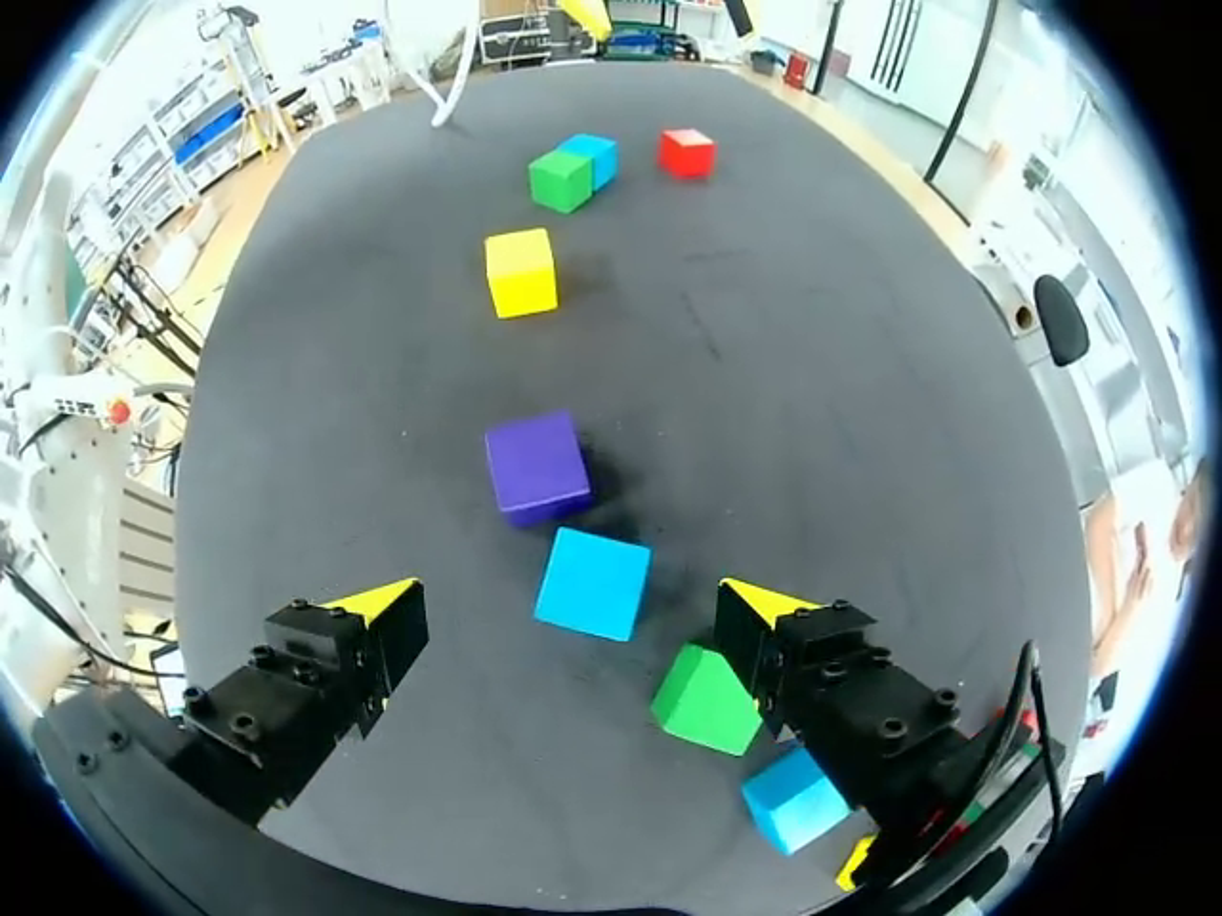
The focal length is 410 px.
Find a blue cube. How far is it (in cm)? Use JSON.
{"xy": [594, 582], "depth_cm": 11.6}
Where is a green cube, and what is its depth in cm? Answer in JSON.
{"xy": [703, 699], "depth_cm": 10.1}
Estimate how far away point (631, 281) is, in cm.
20.3
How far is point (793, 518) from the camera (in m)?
0.153
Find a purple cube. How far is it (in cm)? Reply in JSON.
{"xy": [535, 466], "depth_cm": 13.1}
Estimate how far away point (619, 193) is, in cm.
23.8
